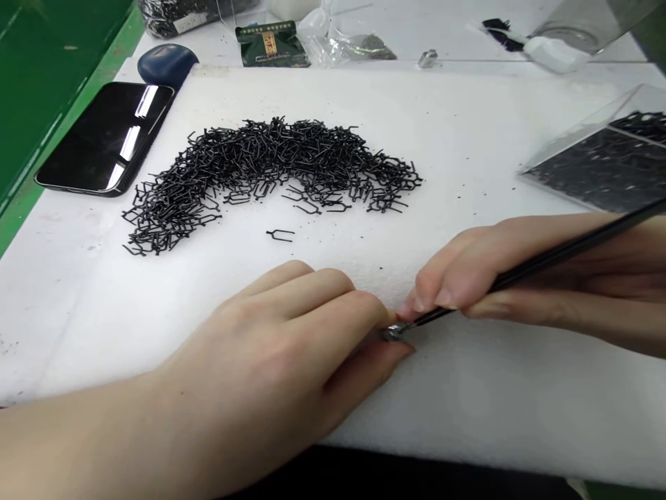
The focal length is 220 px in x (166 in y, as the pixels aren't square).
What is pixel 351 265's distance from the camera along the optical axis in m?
0.150

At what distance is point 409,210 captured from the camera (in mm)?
174

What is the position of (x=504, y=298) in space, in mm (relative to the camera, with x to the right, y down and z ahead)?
(62, 24, 100)

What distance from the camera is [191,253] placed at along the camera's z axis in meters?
0.130

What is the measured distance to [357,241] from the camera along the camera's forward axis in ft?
0.516

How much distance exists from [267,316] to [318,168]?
14.6cm

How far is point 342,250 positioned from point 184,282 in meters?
0.106

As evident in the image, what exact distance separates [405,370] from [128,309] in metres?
0.168

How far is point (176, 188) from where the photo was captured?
0.136 m

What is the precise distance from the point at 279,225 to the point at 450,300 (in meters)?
0.108

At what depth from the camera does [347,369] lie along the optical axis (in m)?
0.104

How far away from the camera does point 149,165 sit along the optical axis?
0.484 feet

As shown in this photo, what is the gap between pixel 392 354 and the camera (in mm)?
117

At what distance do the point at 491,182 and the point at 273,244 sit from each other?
173 millimetres

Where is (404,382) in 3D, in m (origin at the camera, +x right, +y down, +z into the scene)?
(0.037, 0.095, 0.130)

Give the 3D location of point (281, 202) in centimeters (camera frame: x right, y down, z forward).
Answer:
(-3.9, -4.7, 15.7)

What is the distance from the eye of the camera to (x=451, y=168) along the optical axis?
0.196 meters
